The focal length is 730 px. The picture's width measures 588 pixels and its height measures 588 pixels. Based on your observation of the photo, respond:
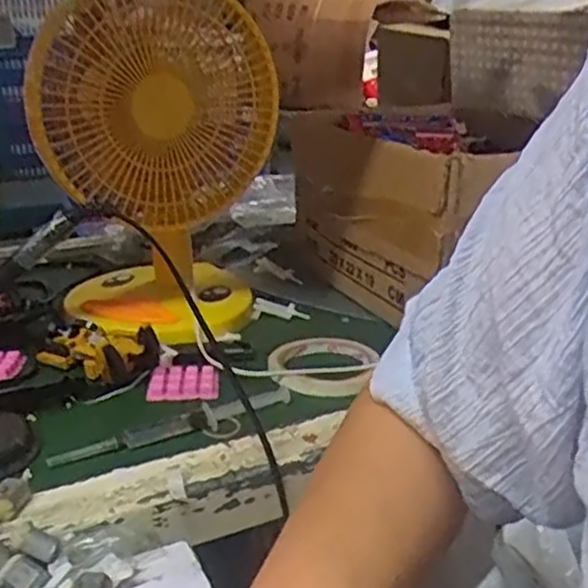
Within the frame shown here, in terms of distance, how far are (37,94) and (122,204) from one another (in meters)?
0.11

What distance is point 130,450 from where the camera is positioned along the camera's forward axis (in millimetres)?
532

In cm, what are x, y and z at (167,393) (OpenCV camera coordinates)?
(-10.6, 8.3, 60.5)

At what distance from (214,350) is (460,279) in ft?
1.15

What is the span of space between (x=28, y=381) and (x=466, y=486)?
0.40m

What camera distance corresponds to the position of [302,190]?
2.862 ft

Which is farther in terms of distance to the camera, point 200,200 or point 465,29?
point 465,29

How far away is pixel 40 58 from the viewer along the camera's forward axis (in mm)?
578

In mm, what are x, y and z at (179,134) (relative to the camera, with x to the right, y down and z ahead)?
(-103, -144, 660)

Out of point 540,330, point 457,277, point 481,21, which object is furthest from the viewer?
point 481,21

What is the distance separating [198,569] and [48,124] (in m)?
0.37

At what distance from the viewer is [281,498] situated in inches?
19.87

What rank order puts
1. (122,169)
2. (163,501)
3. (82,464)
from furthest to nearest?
(122,169)
(82,464)
(163,501)

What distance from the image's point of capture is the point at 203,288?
0.78 m

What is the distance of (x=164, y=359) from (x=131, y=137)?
196 mm

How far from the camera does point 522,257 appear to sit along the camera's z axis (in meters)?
0.29

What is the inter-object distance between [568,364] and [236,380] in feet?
1.22

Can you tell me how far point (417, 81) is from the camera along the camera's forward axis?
170.7cm

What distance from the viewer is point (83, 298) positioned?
0.75 m

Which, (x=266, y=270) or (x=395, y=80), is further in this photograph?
(x=395, y=80)

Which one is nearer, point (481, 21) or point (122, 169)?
point (122, 169)

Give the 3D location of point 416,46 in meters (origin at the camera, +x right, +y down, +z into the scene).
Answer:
(0.286, -0.576, 1.737)

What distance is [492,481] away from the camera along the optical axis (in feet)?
1.10
